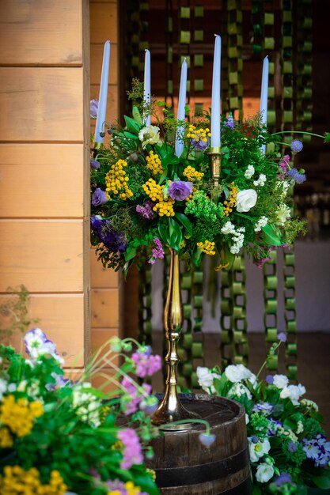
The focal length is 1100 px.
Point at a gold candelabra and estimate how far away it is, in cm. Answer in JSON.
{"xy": [172, 357], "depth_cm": 297.2}
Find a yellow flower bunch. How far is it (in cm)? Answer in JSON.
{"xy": [118, 181], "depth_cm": 287.4}
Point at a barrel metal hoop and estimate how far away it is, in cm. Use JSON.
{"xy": [202, 471], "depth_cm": 274.0}
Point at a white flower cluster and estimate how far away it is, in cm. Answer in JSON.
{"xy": [86, 404], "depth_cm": 222.0}
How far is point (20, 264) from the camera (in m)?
2.856
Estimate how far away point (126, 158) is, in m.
2.922
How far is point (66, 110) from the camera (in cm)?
285.3
